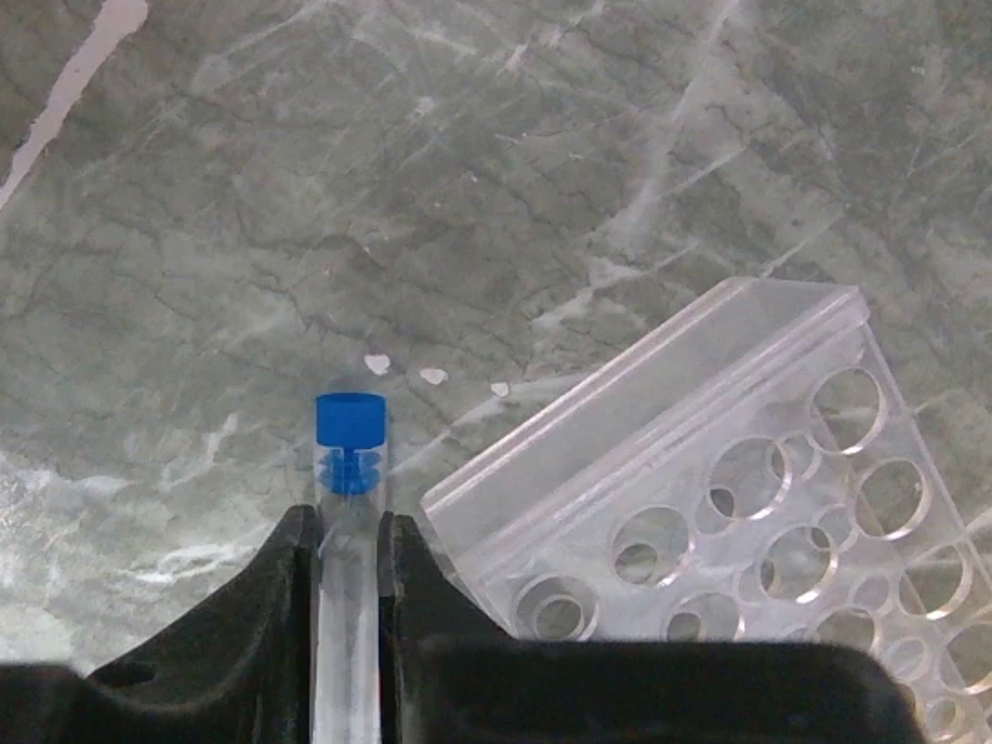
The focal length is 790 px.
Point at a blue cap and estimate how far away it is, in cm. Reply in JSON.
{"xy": [348, 410], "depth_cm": 14.4}
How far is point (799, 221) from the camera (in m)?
0.15
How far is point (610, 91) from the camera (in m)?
0.14
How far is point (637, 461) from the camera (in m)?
0.16
